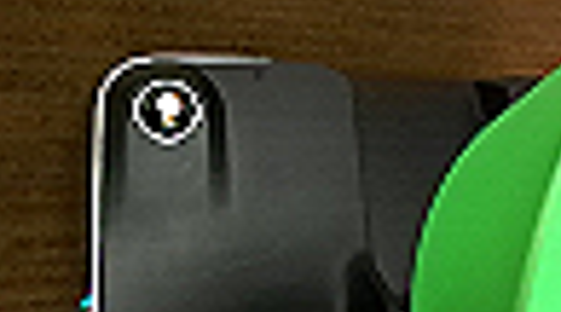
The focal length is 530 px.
Input: Not the pixel distance, the real one: how far is the spot at [263, 112] from the spot at [222, 291]?
Output: about 16.2 cm
Input: Farther one, the spot at [2, 72] or the spot at [141, 309]?
Output: the spot at [2, 72]
Input: Say the depth of the spot at [222, 291].
Output: about 43.7 cm
Input: camera to the spot at [211, 37] distance pls
Output: about 60.9 cm
Input: Range to the spot at [378, 20]?
Output: about 76.3 cm
